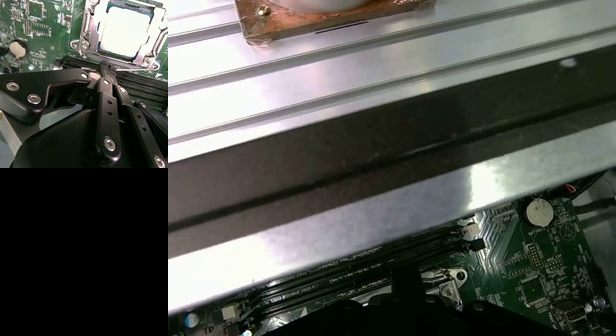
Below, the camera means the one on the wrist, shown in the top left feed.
Question: Which one's nearer, the silver cpu cover near 87,34 or the coin battery near 18,49?
Answer: the silver cpu cover

Question: Which one's nearer, the spot at pixel 114,28 or the thin metal locking lever near 135,69?
Answer: the spot at pixel 114,28

Question: Which one's nearer, the spot at pixel 99,145 or the green motherboard near 42,27?
Answer: the spot at pixel 99,145

Question: Which one's nearer, the spot at pixel 35,78 or the spot at pixel 67,142?
Answer: the spot at pixel 67,142

Question: Which one's nearer, the spot at pixel 159,100 or the spot at pixel 3,160?
Answer: the spot at pixel 3,160

Question: What is the distance between the camera and the spot at pixel 162,99? I need it in centimetres.
Answer: 18.1 centimetres

Question: Estimate, in the real 3D scene, the distance from the coin battery near 18,49 to the thin metal locking lever near 135,69. I need it in centimetres.
Answer: 13.9 centimetres

Question: Any idea how far the silver cpu cover near 87,34 is from the green motherboard near 42,27? I need it in centimetres.
Answer: 5.1 centimetres

